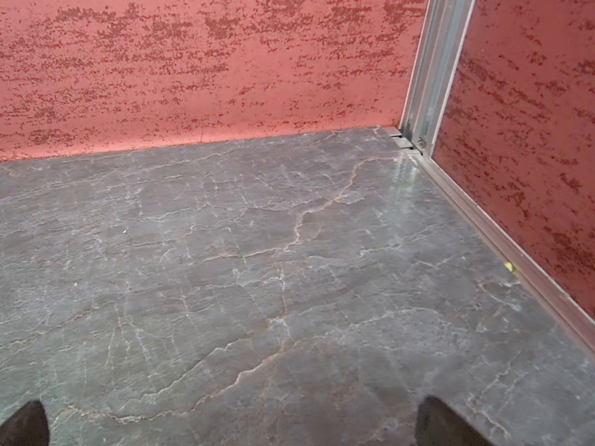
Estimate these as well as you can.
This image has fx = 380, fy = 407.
How far back from the lens is the point at <303, 263>? In centimetres, please. Tell me briefly.
Estimated at 29.9 cm.
Between the point at <40, 431> and the point at <562, 383>, which is further from where the shot was taken? Answer in a sentence.
I think the point at <562, 383>.
So which is further, the point at <86, 245> or the point at <28, 114>? Answer in a sentence.
The farther one is the point at <28, 114>.
I'd like the distance from the camera to the point at <234, 276>. In centimetres, please. Tell me briefly.
28.2 cm from the camera.
how far away is the point at <561, 350> from the camera in this shot
In centimetres, please. Tell me briefly.
Estimated at 26.4 cm.
Q: distance between the point at <561, 350> and the point at <40, 431>? In centimetres, please. Tell me briefly.
Close to 28.2 cm.
